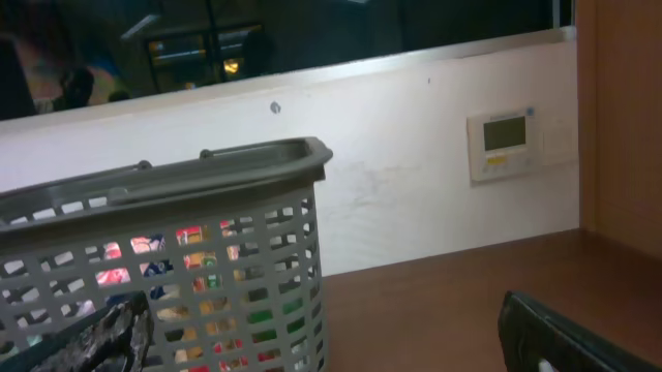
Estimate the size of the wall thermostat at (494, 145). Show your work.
Actual span: about 13.4 cm
Edge pixels: (469, 150), (537, 138)
Apparent span = sqrt((537 - 469)^2 + (150 - 138)^2) = 69 px
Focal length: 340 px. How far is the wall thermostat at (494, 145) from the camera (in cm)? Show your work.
Distance = focal length * actual span / apparent span = 340 * 13.4 / 69 = 66.0 cm
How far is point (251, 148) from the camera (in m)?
0.526
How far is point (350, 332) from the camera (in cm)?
48.5
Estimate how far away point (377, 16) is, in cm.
61.8
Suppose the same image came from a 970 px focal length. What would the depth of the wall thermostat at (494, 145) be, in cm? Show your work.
Distance = focal length * actual span / apparent span = 970 * 13.4 / 69 = 188.4 cm
